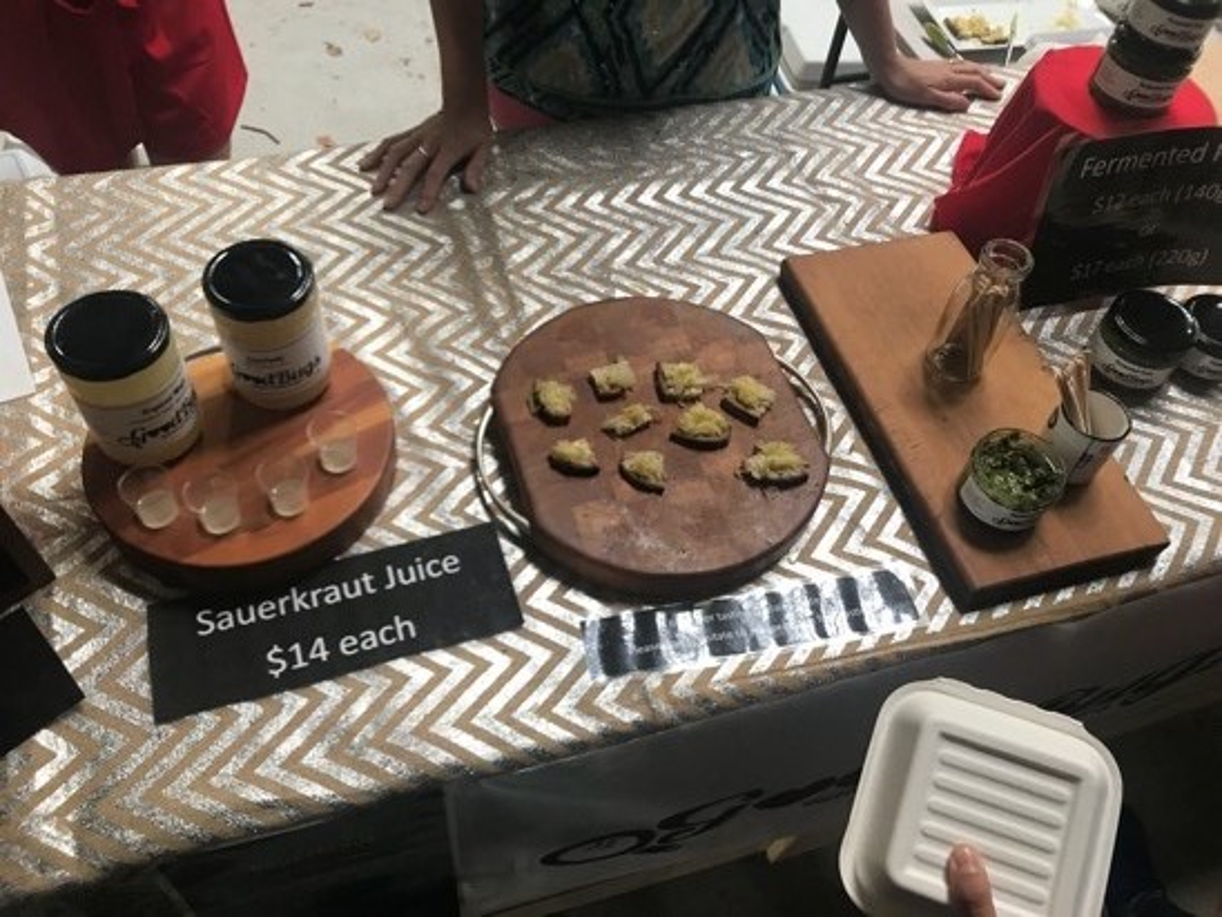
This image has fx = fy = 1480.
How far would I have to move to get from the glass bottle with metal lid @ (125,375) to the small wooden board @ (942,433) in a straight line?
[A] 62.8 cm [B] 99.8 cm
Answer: [A]
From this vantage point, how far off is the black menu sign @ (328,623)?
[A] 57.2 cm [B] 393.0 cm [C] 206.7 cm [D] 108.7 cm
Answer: [D]
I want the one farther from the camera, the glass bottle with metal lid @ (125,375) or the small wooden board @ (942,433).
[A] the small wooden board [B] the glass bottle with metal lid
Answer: [A]
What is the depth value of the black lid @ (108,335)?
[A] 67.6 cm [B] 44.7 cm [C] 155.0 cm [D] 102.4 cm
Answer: [D]
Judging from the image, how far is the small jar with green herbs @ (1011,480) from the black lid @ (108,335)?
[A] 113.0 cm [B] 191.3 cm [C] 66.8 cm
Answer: [C]
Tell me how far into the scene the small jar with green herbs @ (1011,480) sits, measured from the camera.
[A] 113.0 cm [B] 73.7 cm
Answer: [A]
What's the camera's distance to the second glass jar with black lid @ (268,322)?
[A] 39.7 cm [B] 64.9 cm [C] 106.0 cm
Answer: [C]
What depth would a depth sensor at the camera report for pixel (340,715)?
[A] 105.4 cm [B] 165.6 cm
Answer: [A]
